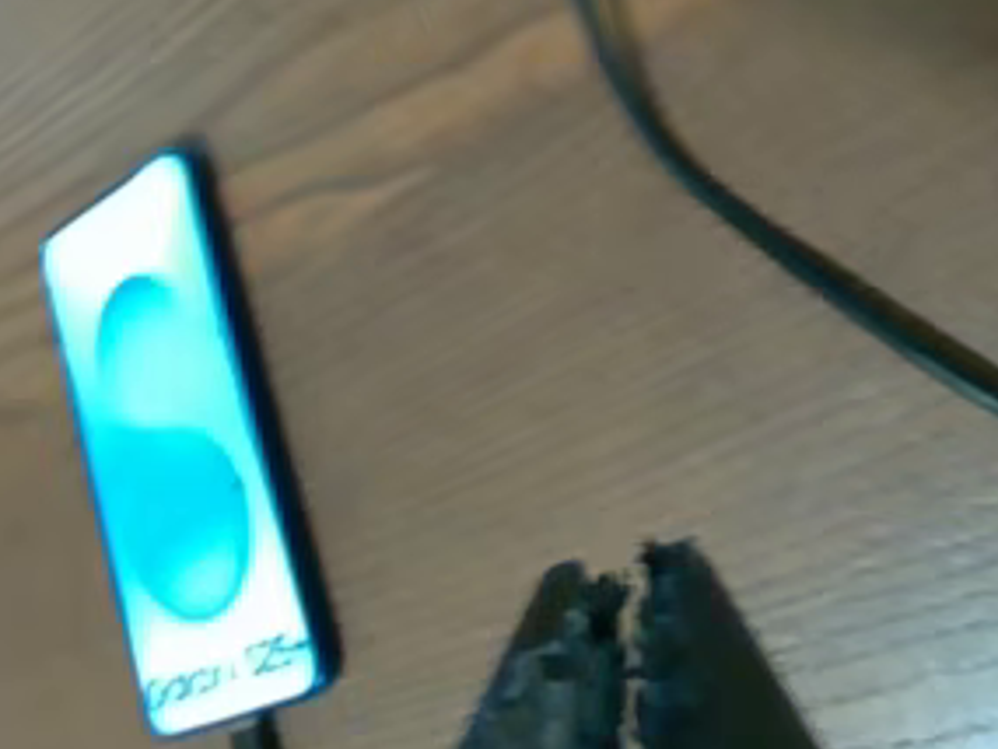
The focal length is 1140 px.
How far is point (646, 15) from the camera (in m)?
0.26
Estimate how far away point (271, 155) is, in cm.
31.9
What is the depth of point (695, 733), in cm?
6.7
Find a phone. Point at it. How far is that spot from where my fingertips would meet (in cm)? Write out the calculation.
Where the fingertips would meet: at (585, 658), depth ≈ 9.5 cm
Phone: at (222, 600), depth ≈ 31.0 cm
Ahead = object depth - fingertip depth = 31.0 - 9.5 = 21.5 cm
Right of the fingertips ≈ -10.0 cm
Down from the fingertips ≈ 6.4 cm
Total distance = √(ahead² + right² + down²) = √(21.5² + (-10.0)² + 6.4²) = 24.6 cm
